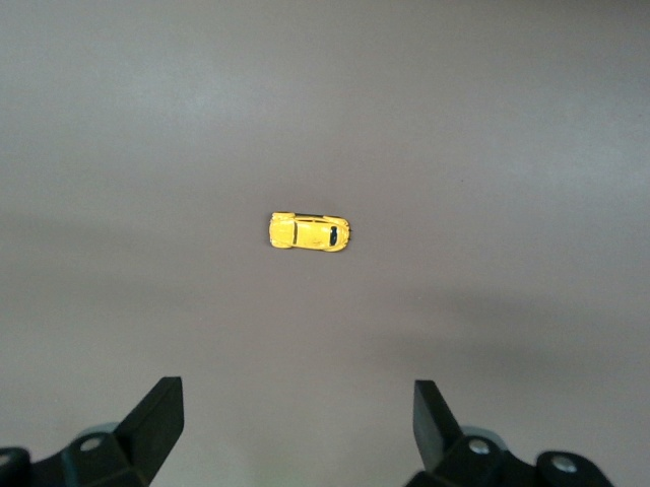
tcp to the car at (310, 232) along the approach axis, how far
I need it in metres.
0.35

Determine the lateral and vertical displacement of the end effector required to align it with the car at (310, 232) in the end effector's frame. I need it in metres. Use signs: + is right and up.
(-0.01, 0.04)

